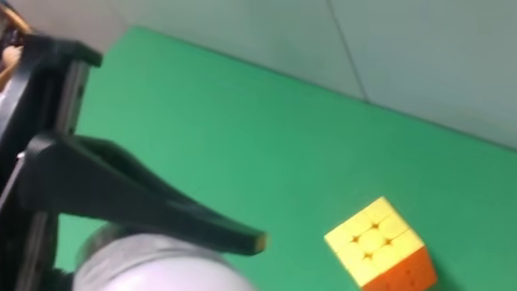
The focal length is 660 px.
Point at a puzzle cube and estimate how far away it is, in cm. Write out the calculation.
Location: (376, 246)
Edges: (353, 277), (415, 234)
Size in the image = √((415 - 353)² + (277 - 234)²) = 75 px
Real size ≈ 5.1 cm
Depth = focal length · real size / size in the image = 660 · 5.1 / 75 = 44.9 cm
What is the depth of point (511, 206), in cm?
50.4
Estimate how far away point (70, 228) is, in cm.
64.8
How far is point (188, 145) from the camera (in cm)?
65.7
